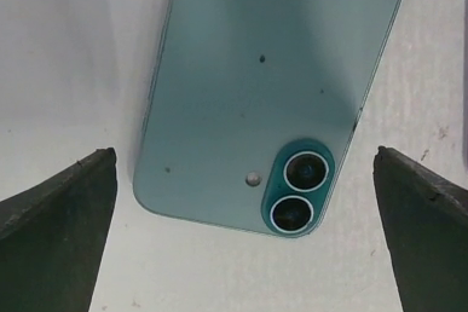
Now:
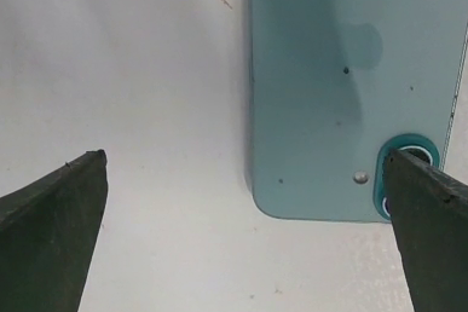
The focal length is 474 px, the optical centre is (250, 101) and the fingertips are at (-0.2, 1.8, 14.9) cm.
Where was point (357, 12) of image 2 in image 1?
out of view
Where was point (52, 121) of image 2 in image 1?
out of view
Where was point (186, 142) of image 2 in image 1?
[70, 109]
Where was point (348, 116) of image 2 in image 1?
[254, 110]
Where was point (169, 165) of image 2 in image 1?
[44, 133]
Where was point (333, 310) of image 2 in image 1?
out of view
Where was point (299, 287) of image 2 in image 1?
[160, 301]
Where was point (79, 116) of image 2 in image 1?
out of view
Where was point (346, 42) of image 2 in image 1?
[268, 29]
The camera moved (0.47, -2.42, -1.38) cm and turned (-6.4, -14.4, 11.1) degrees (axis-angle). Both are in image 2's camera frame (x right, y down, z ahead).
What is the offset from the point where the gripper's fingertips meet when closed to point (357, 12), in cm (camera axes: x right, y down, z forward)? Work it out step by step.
Same point in image 1: out of view, so can't triangulate
Estimated depth: about 15.3 cm
Right of the camera = (x - centre x) * depth / focal length = (357 - 250) * 15.3 / 474 = 3.5 cm
Down from the camera = (y - centre y) * depth / focal length = (12 - 101) * 15.3 / 474 = -2.9 cm
Offset = (right, down, depth) - fingertips = (3.5, -2.9, 15.3) - (-0.2, 1.8, 14.9) = (3.7, -4.7, 0.4) cm
Between the fingers? no
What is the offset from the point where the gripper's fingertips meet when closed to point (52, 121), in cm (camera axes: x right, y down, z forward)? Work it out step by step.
Same point in image 1: out of view, so can't triangulate
Estimated depth: about 18.7 cm
Right of the camera = (x - centre x) * depth / focal length = (52 - 250) * 18.7 / 474 = -7.8 cm
Down from the camera = (y - centre y) * depth / focal length = (121 - 101) * 18.7 / 474 = 0.8 cm
Offset = (right, down, depth) - fingertips = (-7.8, 0.8, 18.7) - (-0.2, 1.8, 14.9) = (-7.6, -1.0, 3.8) cm
Between the fingers? no
